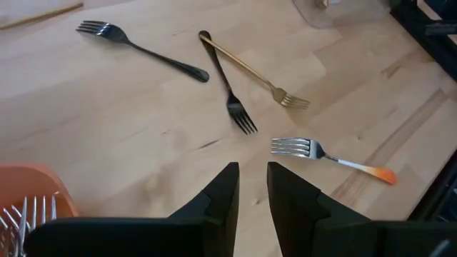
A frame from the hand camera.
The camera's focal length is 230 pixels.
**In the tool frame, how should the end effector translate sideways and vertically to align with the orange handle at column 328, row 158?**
0.122 meters to the right, 0.086 meters down

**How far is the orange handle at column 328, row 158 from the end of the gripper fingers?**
0.236 meters

